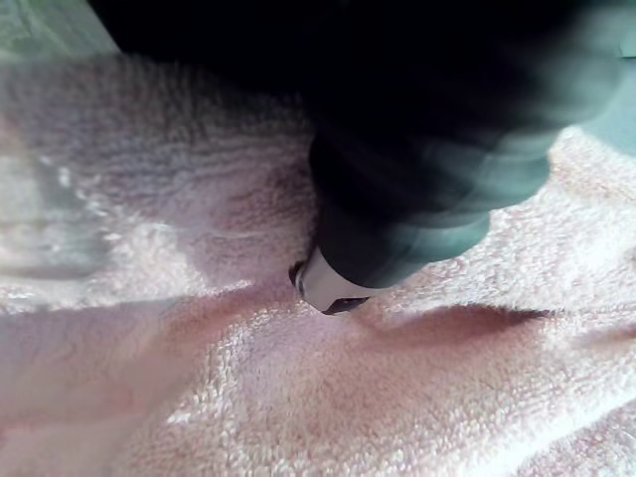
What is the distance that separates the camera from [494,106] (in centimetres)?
4.7

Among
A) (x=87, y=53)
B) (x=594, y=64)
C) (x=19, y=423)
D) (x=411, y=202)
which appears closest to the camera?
(x=594, y=64)

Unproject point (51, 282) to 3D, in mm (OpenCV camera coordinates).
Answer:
(-94, 12, 102)

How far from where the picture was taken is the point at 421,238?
0.070 m

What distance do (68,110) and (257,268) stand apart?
0.070 m

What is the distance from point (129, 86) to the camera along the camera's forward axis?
3.37 inches

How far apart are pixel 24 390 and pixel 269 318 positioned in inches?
3.74

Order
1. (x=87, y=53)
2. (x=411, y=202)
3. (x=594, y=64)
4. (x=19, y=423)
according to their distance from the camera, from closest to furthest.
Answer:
(x=594, y=64)
(x=411, y=202)
(x=87, y=53)
(x=19, y=423)

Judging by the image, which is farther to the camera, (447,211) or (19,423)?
(19,423)

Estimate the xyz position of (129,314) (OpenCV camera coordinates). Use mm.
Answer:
(-73, 25, 111)

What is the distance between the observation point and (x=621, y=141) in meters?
0.098

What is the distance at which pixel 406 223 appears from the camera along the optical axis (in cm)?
6.9

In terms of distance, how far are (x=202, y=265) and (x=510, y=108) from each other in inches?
3.39

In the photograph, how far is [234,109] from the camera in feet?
0.283

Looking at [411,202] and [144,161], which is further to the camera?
[144,161]

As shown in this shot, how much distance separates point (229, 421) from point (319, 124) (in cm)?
9.3

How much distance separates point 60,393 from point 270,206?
0.110 m

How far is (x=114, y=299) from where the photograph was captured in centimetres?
10.6

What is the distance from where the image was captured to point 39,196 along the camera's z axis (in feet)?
0.296

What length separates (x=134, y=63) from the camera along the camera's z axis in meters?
0.084

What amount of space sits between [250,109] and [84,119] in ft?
0.158

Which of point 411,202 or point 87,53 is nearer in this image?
point 411,202

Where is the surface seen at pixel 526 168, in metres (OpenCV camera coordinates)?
(0.041, -0.016, 0.061)
